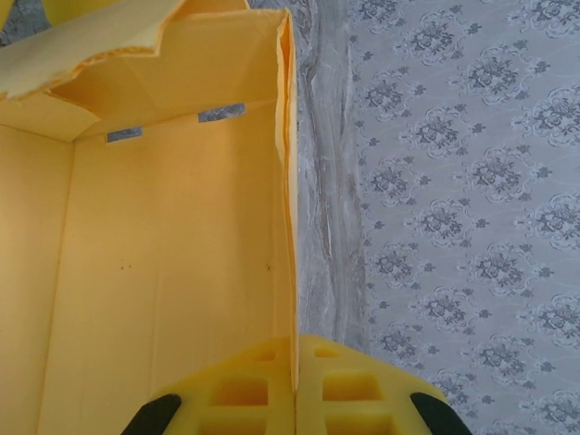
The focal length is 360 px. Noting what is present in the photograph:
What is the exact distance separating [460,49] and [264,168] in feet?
1.374

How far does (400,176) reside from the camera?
487 millimetres

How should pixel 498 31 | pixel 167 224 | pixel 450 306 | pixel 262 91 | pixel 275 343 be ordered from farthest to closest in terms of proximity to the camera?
1. pixel 450 306
2. pixel 498 31
3. pixel 167 224
4. pixel 262 91
5. pixel 275 343

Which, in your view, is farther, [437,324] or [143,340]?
[437,324]

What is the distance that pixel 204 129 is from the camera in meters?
0.131

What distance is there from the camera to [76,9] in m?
0.104

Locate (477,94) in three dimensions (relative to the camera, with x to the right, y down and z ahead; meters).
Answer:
(0.225, -0.147, 0.431)

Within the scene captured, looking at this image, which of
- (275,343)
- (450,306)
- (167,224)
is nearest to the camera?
(275,343)

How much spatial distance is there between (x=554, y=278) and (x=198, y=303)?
0.447m

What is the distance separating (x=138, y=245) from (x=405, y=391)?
0.354 feet

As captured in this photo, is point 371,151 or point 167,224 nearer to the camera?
point 167,224

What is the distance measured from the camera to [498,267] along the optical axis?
0.443 meters

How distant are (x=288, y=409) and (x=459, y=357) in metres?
0.500

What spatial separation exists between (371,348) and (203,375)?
50.9cm

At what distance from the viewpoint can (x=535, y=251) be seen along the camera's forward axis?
0.421 metres

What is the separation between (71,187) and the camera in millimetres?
143

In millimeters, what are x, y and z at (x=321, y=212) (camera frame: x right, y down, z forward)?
(33, -5, 384)

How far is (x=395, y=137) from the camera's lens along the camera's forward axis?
1.587 ft

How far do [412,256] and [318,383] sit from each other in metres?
0.454

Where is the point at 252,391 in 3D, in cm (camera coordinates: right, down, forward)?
(-0.8, 3.5, 7.3)

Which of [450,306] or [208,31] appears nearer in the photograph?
[208,31]

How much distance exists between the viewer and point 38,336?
0.131m

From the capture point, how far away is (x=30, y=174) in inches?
5.14
